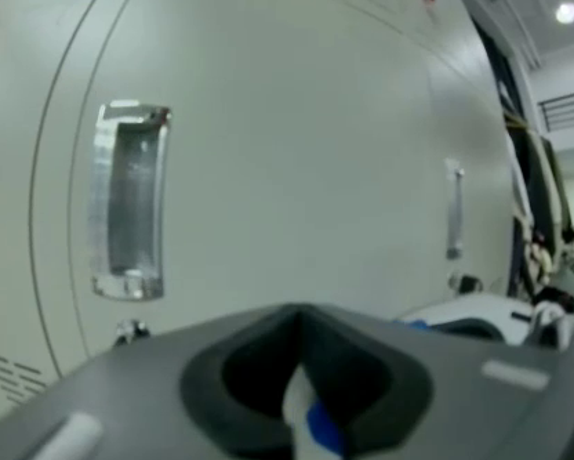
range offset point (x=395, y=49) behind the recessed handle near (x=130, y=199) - 5.2 centimeters
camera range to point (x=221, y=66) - 10.3 centimeters
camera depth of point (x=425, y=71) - 16.5 centimeters
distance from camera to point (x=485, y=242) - 23.1 centimeters
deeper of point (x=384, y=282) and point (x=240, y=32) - point (x=384, y=282)
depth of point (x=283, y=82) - 11.7 centimeters
